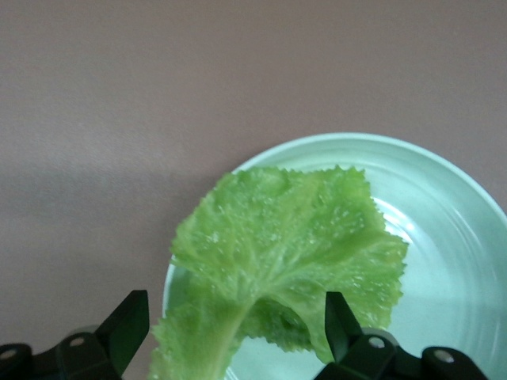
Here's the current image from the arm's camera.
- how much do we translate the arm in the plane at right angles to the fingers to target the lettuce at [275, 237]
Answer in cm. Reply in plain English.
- About 2.0 cm right and 3.9 cm up.
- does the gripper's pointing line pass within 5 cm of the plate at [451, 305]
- no
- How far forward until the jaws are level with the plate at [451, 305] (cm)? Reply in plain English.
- Something like 1.7 cm.
